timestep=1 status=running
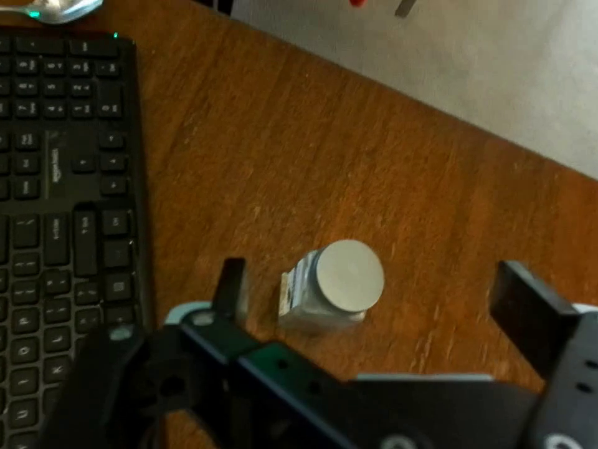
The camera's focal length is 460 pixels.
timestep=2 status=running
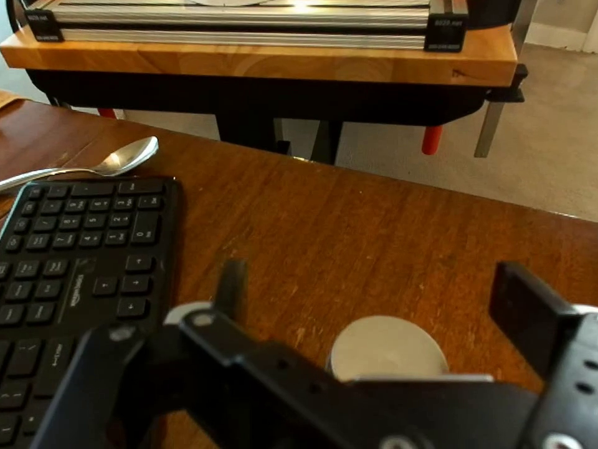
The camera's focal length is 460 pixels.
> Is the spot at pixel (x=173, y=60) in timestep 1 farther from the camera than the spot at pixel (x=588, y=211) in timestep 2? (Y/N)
N.
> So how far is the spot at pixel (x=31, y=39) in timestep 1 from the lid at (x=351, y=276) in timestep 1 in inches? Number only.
12.2
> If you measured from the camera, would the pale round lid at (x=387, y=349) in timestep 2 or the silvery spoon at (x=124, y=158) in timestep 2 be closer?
pale round lid
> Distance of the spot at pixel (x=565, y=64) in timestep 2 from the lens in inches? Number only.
78.1
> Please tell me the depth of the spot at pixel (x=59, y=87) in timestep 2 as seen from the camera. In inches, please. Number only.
23.4
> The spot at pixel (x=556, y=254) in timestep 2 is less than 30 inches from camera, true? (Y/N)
Y.
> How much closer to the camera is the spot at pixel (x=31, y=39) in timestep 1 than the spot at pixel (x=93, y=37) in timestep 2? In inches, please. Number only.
7.5
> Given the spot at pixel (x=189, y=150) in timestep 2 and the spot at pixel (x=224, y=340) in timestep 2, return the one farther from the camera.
spot at pixel (x=189, y=150) in timestep 2
